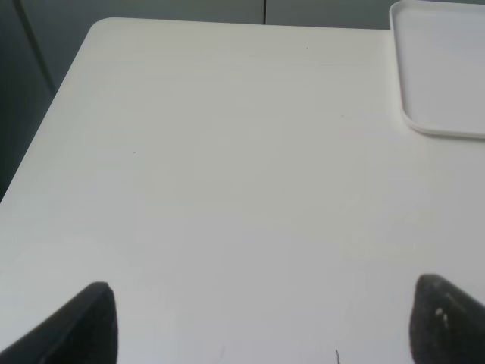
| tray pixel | <439, 68> |
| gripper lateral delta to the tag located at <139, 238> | not in frame |
